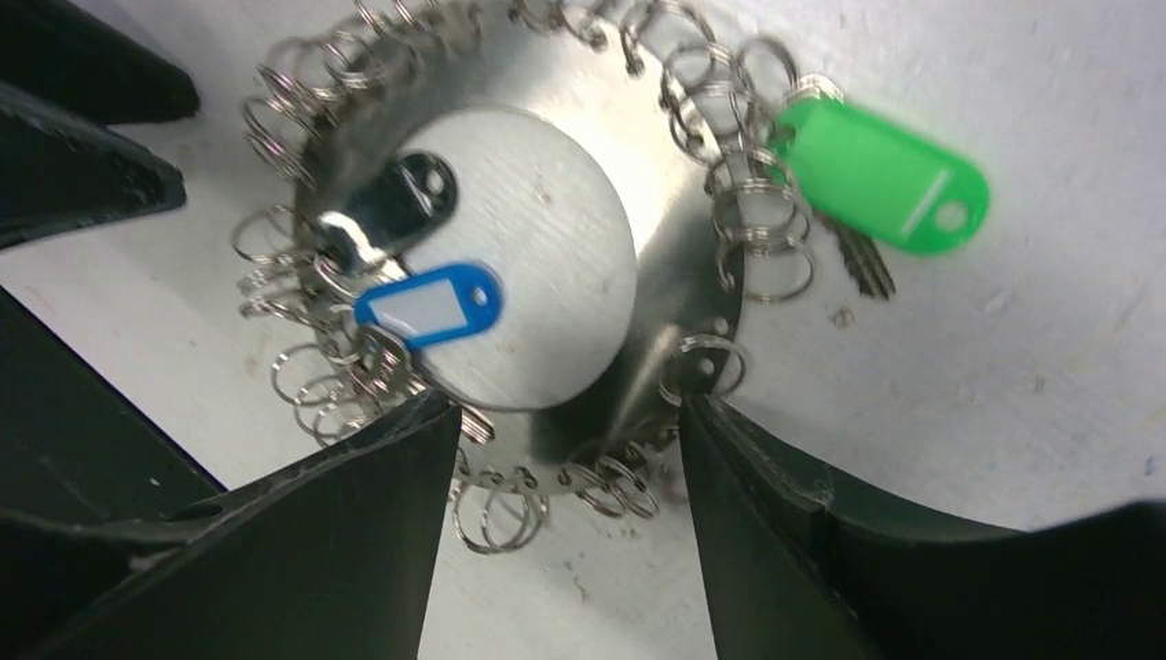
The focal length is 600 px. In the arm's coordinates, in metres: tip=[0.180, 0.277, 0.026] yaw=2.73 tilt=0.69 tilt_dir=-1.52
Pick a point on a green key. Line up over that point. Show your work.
Green key: at (884, 182)
Where the gripper would land: (593, 374)
Offset right in the picture ≈ 0.067 m
Offset up in the picture ≈ 0.054 m
Picture right, in the arm's axes = (cos(yaw), sin(yaw)) = (cos(2.73), sin(2.73)) = (-0.916, 0.400)
Picture up, in the arm's axes = (-sin(yaw), cos(yaw)) = (-0.400, -0.916)
Move = offset right * picture right + offset up * picture up = 0.067 * (-0.916, 0.400) + 0.054 * (-0.400, -0.916) = (-0.083, -0.023) m
Goal = tip + move = (0.180, 0.277) + (-0.083, -0.023) = (0.097, 0.254) m
Distance to move = sqrt((-0.083)^2 + (-0.023)^2) = 0.086 m
Lined up already (within 0.02 m)? 0.086 >= 0.02, so no
